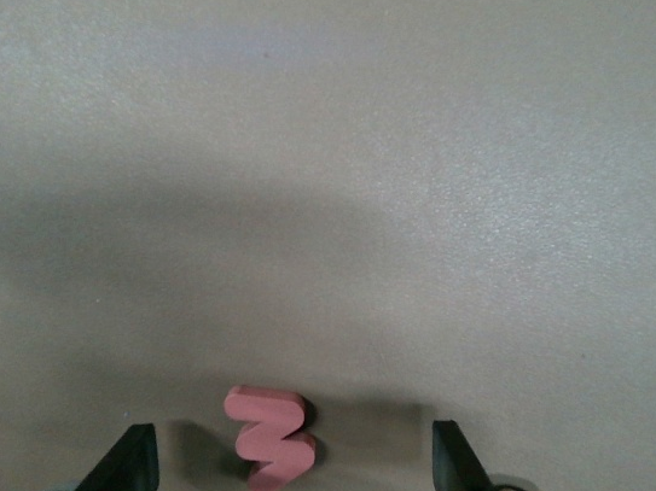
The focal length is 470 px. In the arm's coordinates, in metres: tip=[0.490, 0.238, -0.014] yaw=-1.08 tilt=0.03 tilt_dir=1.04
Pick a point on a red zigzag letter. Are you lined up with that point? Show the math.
Red zigzag letter: at (272, 437)
Where the gripper would land: (295, 428)
Gap right in the image: about -0.006 m
Gap up in the image: about 0.003 m
Image right, in the arm's axes = (cos(yaw), sin(yaw)) = (cos(-1.08), sin(-1.08)) = (0.471, -0.882)
Image up, in the arm's axes = (-sin(yaw), cos(yaw)) = (0.882, 0.471)
Move = gap right * image right + gap up * image up = -0.006 * (0.471, -0.882) + 0.003 * (0.882, 0.471) = (0.000, 0.007) m
Goal = tip + move = (0.490, 0.238) + (0.000, 0.007) = (0.490, 0.245) m
Length of the move = sqrt(0.000^2 + 0.007^2) = 0.007 m
Lined up (within 0.02 m)? 0.007 < 0.02, so yes
